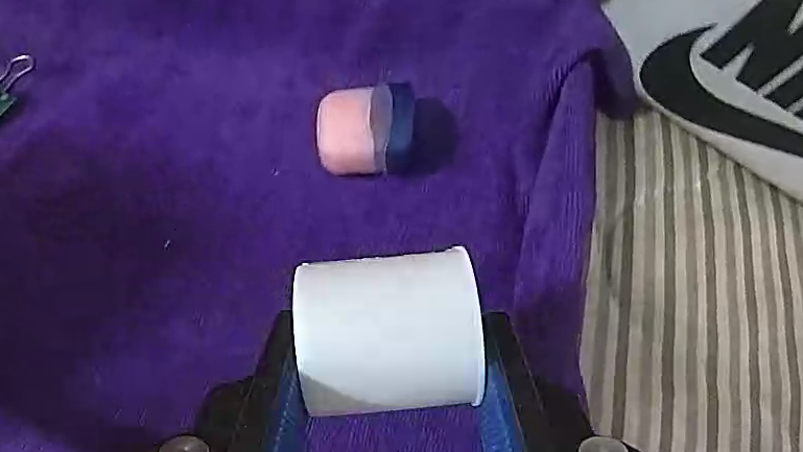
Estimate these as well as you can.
Operator: I'm curious how wide the small white cylinder @ x=388, y=335 is. Report lengths in cm.
Robot: Approximately 3.1 centimeters.
Operator: Which one is more in the foreground, the small white cylinder @ x=388, y=335 or the towel @ x=52, y=284?
Robot: The small white cylinder.
